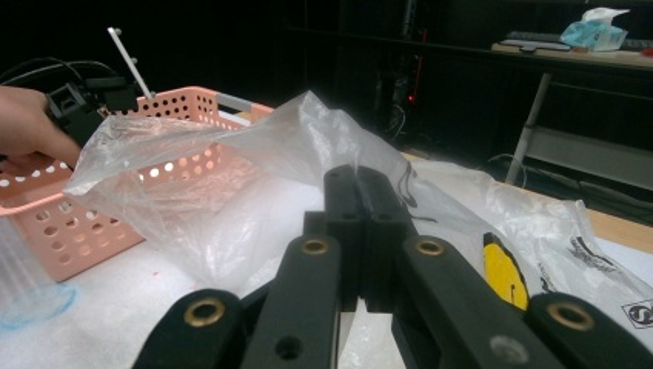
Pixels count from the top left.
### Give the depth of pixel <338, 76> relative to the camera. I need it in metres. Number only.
1.569

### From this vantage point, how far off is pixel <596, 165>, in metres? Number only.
1.403

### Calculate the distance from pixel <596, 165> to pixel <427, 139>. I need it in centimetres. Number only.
80.2

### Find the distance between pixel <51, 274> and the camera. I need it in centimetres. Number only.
27.8

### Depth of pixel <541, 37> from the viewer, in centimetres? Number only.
112.9

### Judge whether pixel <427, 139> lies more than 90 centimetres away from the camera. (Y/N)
Y

